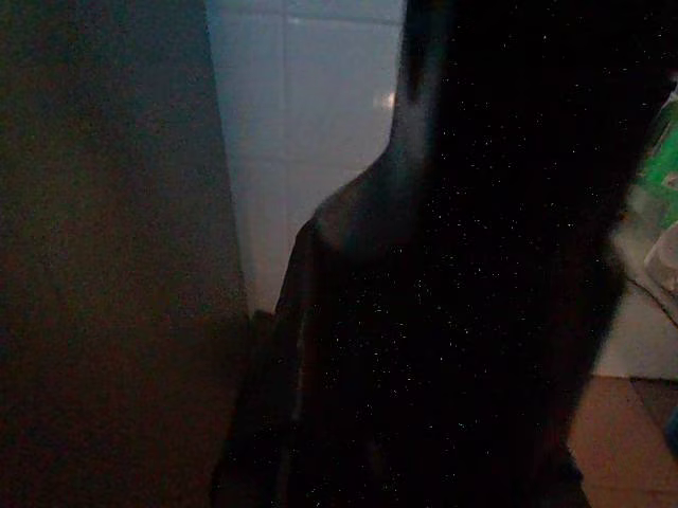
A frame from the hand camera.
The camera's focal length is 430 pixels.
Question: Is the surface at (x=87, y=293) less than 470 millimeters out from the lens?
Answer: Yes.

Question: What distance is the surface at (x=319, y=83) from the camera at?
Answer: I'd say 645 millimeters.

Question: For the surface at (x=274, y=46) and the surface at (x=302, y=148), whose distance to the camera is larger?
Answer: the surface at (x=302, y=148)

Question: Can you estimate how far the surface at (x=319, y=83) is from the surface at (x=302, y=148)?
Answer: approx 109 millimeters

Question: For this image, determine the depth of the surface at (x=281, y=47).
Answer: It's about 615 millimeters away.

